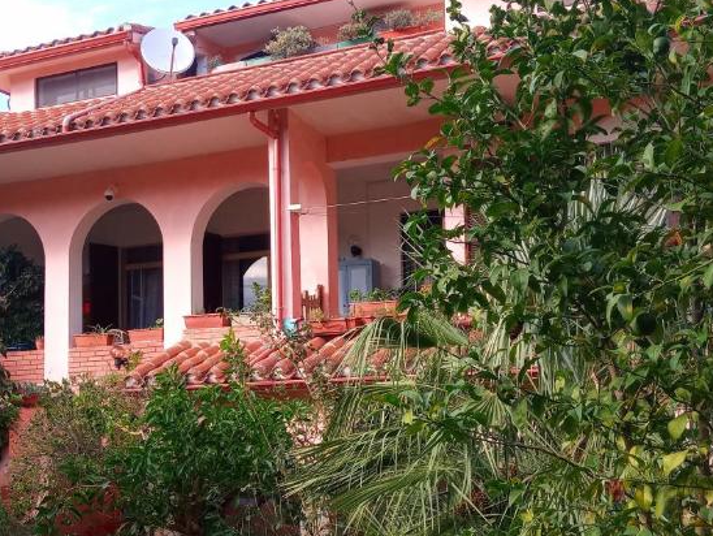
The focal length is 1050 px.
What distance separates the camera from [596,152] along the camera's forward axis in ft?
10.3

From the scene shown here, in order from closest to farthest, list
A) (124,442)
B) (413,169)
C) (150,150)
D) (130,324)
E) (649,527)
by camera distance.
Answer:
(649,527) → (413,169) → (124,442) → (150,150) → (130,324)

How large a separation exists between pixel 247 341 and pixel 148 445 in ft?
7.85

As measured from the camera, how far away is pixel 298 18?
566 inches

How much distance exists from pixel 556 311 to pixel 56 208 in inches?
415

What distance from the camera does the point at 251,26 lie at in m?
14.6

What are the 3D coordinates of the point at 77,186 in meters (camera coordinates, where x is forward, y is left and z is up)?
(12.40, 3.32, 0.97)

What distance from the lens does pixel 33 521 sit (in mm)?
9355

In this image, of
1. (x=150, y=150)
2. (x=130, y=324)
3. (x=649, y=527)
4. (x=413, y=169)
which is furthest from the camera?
(x=130, y=324)

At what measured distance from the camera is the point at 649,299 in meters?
2.59

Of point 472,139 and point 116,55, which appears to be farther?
point 116,55

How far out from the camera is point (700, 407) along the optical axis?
2716mm

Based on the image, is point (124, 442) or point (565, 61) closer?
point (565, 61)

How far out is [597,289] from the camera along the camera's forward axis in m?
2.72

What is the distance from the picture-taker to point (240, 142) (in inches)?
457

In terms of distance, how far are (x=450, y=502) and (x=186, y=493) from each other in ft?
11.2

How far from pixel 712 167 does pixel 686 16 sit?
0.59m

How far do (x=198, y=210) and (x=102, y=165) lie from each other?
1.37 meters

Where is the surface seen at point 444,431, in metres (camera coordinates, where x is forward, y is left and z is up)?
(2.69, -0.22, -0.42)

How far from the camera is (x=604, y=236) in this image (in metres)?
2.74

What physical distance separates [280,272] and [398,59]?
738cm

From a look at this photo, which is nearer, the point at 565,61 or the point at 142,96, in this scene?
the point at 565,61

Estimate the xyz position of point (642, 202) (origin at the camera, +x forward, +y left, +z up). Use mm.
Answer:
(3459, -908, 207)
